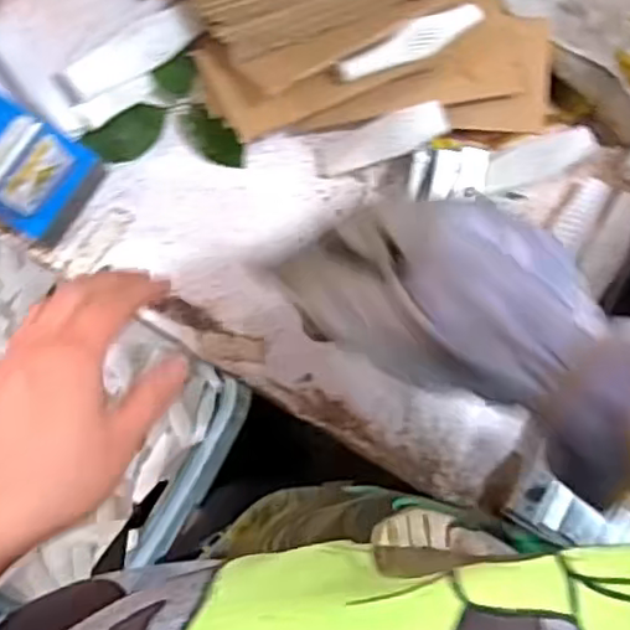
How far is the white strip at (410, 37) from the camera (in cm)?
45.7
